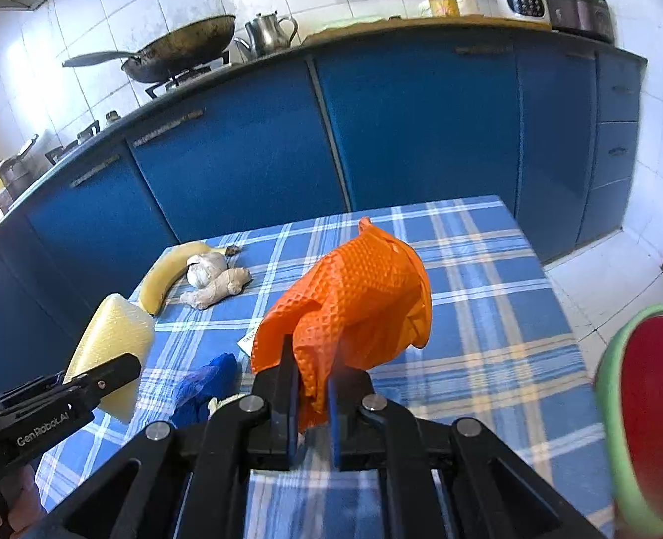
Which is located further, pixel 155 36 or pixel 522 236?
pixel 155 36

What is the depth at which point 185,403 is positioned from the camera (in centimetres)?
18.5

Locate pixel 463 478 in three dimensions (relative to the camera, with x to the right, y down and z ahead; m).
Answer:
(0.031, 0.047, 0.052)

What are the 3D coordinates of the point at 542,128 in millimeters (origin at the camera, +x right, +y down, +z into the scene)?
(551, -356, 581)

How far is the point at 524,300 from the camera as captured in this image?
0.237m

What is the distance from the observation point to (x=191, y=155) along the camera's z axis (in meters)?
0.504

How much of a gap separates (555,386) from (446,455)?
0.182 metres

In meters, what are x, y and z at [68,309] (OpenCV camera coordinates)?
(-0.770, 0.121, 0.641)

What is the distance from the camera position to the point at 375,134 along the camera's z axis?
1.793 feet

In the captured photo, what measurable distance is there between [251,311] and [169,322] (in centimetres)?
11.7

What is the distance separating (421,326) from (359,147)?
49.7cm

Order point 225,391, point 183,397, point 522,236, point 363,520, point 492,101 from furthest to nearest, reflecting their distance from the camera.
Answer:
1. point 492,101
2. point 522,236
3. point 225,391
4. point 183,397
5. point 363,520

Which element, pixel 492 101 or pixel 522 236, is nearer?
pixel 522 236

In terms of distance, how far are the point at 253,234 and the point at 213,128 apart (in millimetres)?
232

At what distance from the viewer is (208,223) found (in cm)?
59.7

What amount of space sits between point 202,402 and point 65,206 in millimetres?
635

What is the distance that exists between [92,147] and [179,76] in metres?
0.314

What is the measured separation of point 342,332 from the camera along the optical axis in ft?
0.358

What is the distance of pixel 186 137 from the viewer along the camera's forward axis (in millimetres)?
481

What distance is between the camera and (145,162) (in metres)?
0.488

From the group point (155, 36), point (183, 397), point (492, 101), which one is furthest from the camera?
point (155, 36)

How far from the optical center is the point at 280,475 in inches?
6.98
